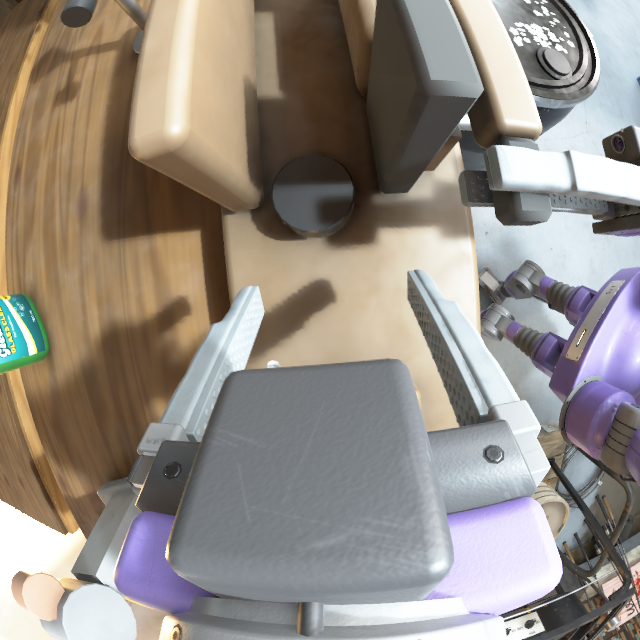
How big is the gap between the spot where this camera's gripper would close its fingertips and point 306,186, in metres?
0.080

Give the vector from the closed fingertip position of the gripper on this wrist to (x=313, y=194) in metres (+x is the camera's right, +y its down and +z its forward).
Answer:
(-0.012, -0.067, 0.028)

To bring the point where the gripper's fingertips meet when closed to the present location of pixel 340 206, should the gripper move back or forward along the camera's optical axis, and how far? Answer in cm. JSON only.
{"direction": "forward", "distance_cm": 2.8}

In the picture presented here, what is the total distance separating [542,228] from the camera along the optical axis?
1.246 m

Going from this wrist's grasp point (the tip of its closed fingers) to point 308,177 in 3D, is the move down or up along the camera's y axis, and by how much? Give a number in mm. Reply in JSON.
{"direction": "up", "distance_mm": 79}

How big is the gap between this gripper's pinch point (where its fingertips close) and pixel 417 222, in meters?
0.102

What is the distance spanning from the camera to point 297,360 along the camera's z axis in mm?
243

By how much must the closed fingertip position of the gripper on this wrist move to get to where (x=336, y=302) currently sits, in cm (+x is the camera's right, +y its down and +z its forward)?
(0.5, 0.2, 6.7)

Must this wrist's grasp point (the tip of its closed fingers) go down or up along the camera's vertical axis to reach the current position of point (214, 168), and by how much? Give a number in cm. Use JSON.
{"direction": "up", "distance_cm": 5.9}

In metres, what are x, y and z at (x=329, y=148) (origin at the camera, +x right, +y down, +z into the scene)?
(0.007, -0.132, 0.219)

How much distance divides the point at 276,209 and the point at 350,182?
0.052m

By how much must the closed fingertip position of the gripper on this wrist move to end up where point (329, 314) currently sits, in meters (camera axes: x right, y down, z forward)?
(0.000, 0.011, 0.068)

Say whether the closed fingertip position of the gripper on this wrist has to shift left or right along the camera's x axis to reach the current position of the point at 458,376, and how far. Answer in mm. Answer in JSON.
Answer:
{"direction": "right", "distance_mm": 36}

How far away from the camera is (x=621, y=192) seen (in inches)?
3.48

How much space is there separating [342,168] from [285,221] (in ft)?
0.171

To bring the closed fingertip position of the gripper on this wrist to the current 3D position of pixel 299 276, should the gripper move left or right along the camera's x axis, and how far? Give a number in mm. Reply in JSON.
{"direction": "left", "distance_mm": 23}

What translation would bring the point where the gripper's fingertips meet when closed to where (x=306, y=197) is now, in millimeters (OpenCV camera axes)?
(-16, -65, 29)

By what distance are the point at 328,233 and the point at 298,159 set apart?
0.184ft

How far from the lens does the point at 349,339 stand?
0.237m

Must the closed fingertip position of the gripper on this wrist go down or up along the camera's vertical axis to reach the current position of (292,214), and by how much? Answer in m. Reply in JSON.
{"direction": "up", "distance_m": 0.054}
